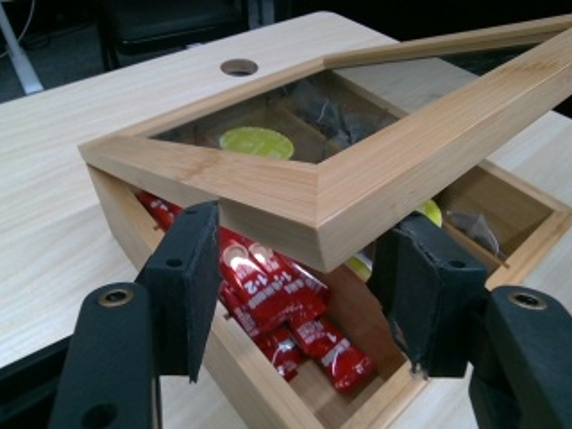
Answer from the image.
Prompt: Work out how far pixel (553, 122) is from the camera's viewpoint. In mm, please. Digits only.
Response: 465

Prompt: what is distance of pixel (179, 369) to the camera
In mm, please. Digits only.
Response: 76

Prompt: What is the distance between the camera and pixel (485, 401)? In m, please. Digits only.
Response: 0.068

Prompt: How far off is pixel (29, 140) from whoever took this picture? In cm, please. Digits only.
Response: 37.6

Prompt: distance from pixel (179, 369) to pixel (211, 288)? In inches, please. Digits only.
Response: 0.8

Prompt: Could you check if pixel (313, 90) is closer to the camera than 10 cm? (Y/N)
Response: N

